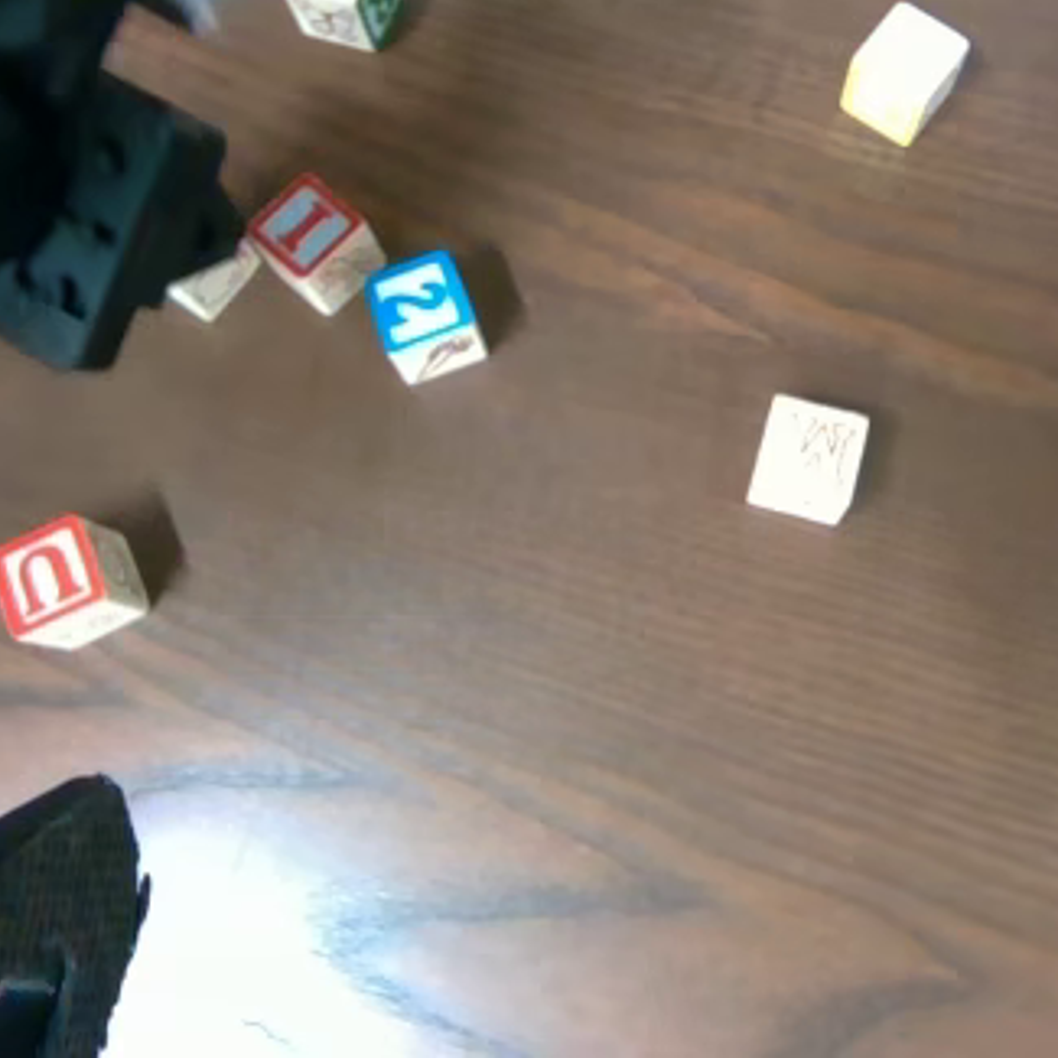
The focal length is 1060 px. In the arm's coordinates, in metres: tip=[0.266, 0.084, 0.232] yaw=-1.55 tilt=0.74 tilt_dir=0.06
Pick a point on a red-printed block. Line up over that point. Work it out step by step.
Red-printed block: at (69, 587)
Spot straight below the gripper: (662, 818)
Gap right in the image ≈ -0.180 m
Gap up in the image ≈ 0.066 m
Image right, in the arm's axes = (cos(yaw), sin(yaw)) = (cos(-1.55), sin(-1.55)) = (0.021, -1.000)
Image up, in the arm's axes = (-sin(yaw), cos(yaw)) = (1.000, 0.021)
Move = gap right × image right + gap up × image up = -0.180 × (0.021, -1.000) + 0.066 × (1.000, 0.021) = (0.062, 0.181) m
Goal = tip + move = (0.266, 0.084) + (0.062, 0.181) = (0.328, 0.265) m
Distance to move = √(0.062² + 0.181²) = 0.191 m
Already lined up (within 0.02 m)? 0.191 ≥ 0.02, so no
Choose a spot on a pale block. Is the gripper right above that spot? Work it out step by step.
Pale block: at (808, 470)
Spot straight below the gripper: (662, 818)
Gap right in the image ≈ 0.045 m
Gap up in the image ≈ 0.102 m
Image right, in the arm's axes = (cos(yaw), sin(yaw)) = (cos(-1.55), sin(-1.55)) = (0.021, -1.000)
Image up, in the arm's axes = (-sin(yaw), cos(yaw)) = (1.000, 0.021)
Move = gap right × image right + gap up × image up = 0.045 × (0.021, -1.000) + 0.102 × (1.000, 0.021) = (0.103, -0.043) m
Goal = tip + move = (0.266, 0.084) + (0.103, -0.043) = (0.369, 0.041) m
Distance to move = √(0.103² + (-0.043)²) = 0.112 m
Lined up (within 0.02 m)? 0.112 ≥ 0.02, so no
